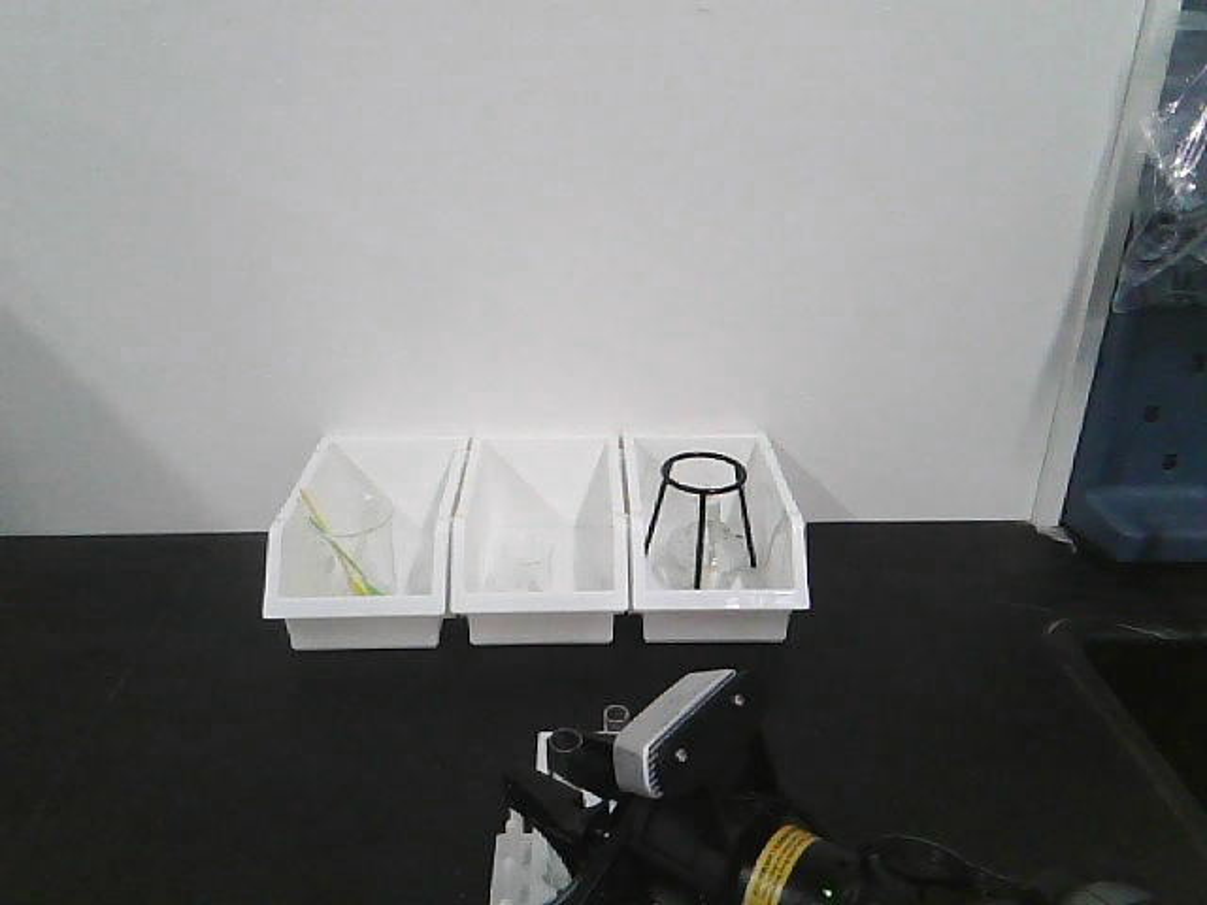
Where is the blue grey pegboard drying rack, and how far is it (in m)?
(1138, 491), 0.993 m
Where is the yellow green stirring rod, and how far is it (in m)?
(363, 585), 0.899 m
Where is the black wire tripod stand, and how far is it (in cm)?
(666, 470), 98.8 cm
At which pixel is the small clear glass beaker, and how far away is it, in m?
(527, 575), 0.922 m
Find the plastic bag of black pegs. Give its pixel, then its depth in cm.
(1162, 257), 83.5 cm
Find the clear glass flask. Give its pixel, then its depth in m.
(725, 559), 0.917 m
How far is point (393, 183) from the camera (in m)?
0.88
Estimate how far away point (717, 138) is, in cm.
87.0
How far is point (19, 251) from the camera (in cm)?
89.1
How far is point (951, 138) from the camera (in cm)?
88.1
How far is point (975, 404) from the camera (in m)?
1.00
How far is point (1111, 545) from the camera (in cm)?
94.2
